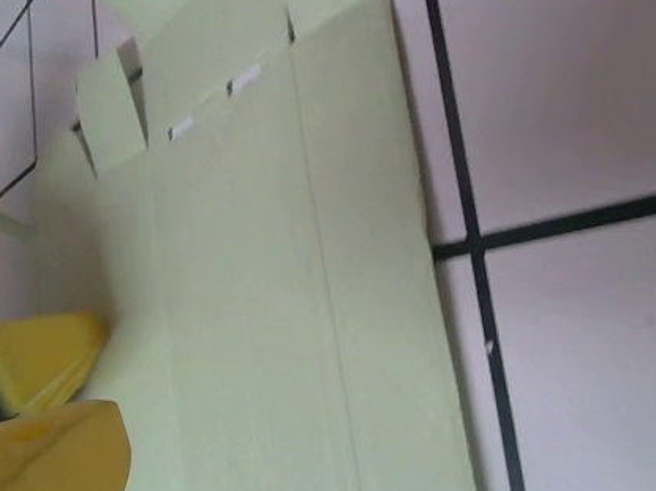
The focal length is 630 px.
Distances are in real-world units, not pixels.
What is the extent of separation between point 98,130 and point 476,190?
0.726ft

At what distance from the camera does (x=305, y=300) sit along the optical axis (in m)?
0.182

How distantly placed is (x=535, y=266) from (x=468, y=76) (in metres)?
0.044

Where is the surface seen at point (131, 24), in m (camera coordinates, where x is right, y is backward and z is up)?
(-0.084, -0.269, 0.095)

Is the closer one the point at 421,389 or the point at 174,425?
the point at 421,389

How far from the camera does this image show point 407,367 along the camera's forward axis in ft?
0.496

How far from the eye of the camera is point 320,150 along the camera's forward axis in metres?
0.174

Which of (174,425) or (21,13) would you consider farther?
(21,13)

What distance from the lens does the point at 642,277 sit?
0.348 feet

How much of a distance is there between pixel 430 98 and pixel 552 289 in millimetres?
52

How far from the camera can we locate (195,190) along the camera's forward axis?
0.753 feet

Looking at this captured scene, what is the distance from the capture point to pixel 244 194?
205 mm

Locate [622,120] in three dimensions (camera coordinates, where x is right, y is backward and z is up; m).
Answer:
(0.053, -0.107, 0.023)

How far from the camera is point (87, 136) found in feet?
1.019

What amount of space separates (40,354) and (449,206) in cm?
17.5

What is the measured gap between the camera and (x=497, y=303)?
0.131 metres

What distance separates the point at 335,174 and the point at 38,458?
0.107 meters

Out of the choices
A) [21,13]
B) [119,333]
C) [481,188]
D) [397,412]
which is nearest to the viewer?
[481,188]

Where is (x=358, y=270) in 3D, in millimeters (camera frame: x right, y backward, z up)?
(8, -164, -6)

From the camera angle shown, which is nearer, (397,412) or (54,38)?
(397,412)

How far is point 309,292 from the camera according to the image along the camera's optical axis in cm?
18.0

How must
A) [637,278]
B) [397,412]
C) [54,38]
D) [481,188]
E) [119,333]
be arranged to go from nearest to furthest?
[637,278] → [481,188] → [397,412] → [119,333] → [54,38]

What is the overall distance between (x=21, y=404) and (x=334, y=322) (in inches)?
5.06
